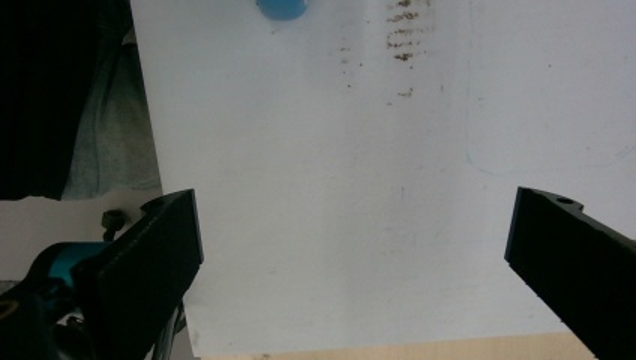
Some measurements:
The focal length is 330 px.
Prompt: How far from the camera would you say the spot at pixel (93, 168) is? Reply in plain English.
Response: Maybe 0.409 metres.

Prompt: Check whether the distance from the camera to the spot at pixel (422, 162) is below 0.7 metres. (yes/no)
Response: yes

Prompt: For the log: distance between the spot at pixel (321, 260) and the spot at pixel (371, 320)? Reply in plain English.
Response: ~0.092 metres

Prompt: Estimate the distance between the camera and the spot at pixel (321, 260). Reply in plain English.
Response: 0.340 metres.

